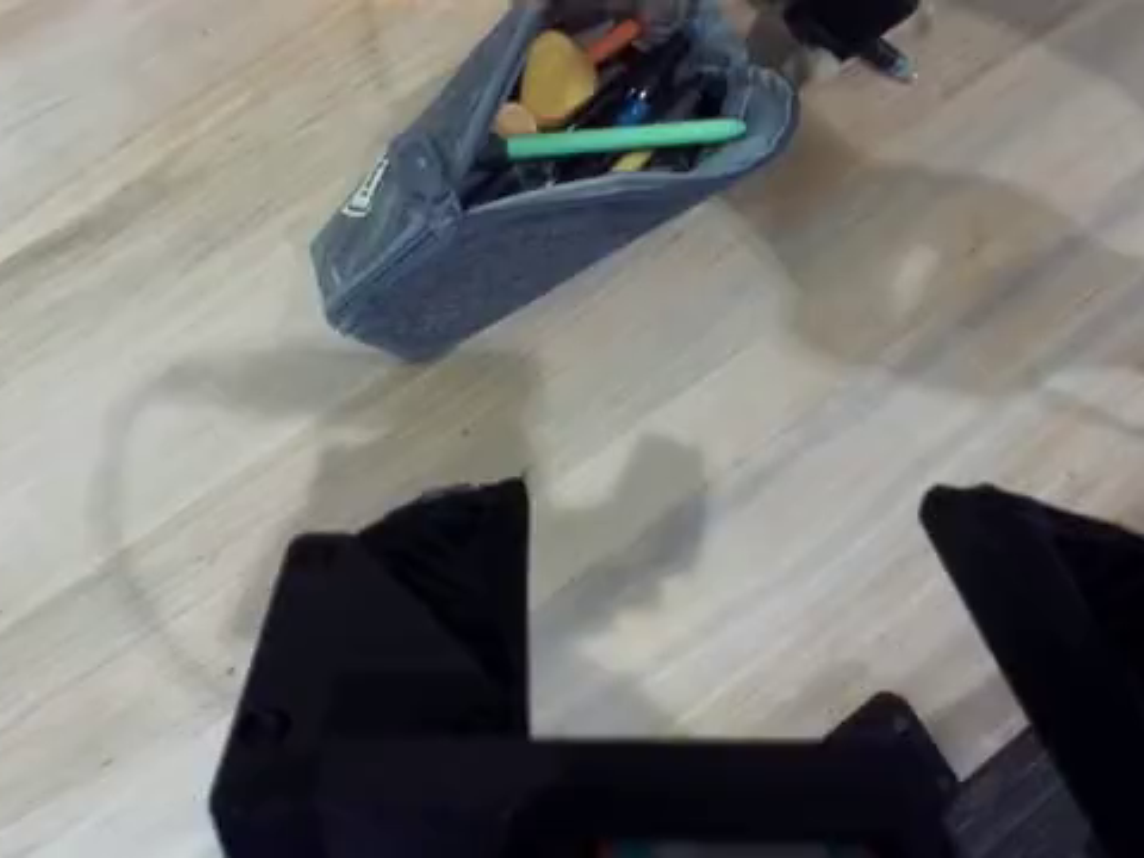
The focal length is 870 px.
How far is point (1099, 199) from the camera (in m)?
0.488
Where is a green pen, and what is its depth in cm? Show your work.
Position in the image: (628, 137)
Opposite edges: (505, 150), (745, 128)
Size in the image = √((745 − 505)² + (150 − 128)²) = 241 px
True size ≈ 11.1 cm
Depth = focal length × true size / size in the image = 870 × 11.1 / 241 = 40.1 cm
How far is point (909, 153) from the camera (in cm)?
46.8
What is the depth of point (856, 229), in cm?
46.3
